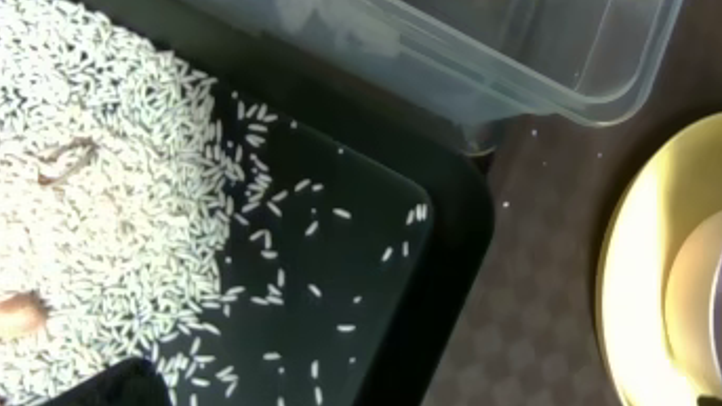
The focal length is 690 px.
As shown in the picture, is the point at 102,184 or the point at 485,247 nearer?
the point at 102,184

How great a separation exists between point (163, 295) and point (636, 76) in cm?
18.3

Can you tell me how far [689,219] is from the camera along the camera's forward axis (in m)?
0.318

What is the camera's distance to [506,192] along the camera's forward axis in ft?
0.983

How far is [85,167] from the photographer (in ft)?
0.852

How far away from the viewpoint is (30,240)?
10.05 inches

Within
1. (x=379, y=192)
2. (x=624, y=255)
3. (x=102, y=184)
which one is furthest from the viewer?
(x=624, y=255)

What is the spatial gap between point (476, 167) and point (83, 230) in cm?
14.8

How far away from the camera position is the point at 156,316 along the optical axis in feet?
0.866

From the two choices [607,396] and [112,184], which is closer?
[112,184]

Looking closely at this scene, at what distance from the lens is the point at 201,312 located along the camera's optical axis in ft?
0.879

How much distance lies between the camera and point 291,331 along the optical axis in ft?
0.904

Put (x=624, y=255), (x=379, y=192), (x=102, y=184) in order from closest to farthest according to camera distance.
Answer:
(x=102, y=184) < (x=379, y=192) < (x=624, y=255)

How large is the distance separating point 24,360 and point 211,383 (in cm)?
6.1

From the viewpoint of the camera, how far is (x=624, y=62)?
20.5 cm

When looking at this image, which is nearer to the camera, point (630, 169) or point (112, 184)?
point (112, 184)

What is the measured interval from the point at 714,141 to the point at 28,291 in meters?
0.297

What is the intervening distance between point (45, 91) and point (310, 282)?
0.117 metres

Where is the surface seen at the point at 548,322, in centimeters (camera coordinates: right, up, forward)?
(8.5, -5.4, 30.3)

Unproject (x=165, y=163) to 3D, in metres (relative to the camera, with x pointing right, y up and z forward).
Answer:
(-0.070, 0.015, 0.266)

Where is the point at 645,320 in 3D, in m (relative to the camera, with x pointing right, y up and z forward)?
(0.136, -0.057, 0.314)

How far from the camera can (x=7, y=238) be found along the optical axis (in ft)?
0.832

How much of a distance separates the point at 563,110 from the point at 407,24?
2.15 inches
